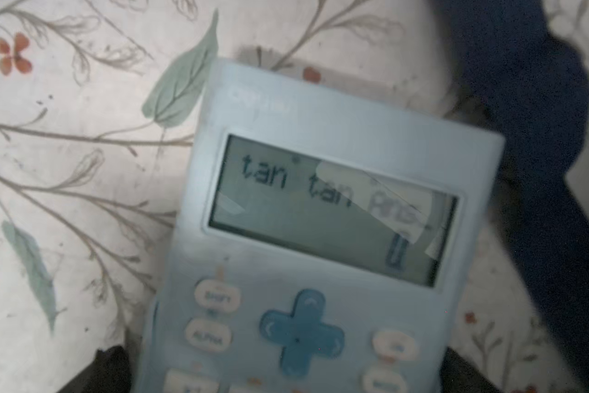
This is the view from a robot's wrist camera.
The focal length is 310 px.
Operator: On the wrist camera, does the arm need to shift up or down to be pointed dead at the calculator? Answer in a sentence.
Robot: Head up to aim at the calculator.
